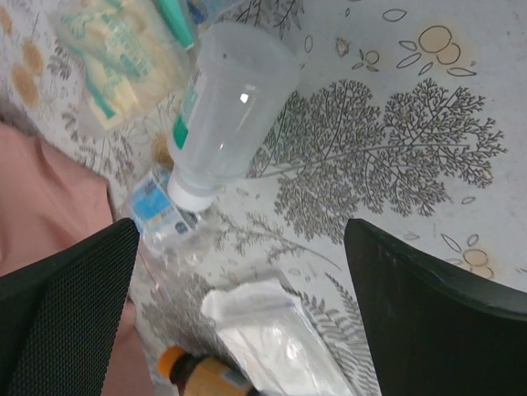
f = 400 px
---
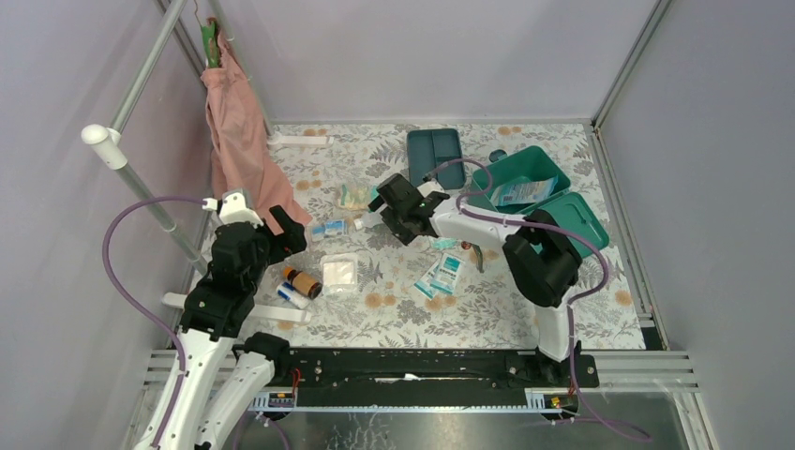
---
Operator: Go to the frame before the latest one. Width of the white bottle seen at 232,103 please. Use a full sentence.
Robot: The width across the white bottle seen at 232,103 works out to 41 mm.
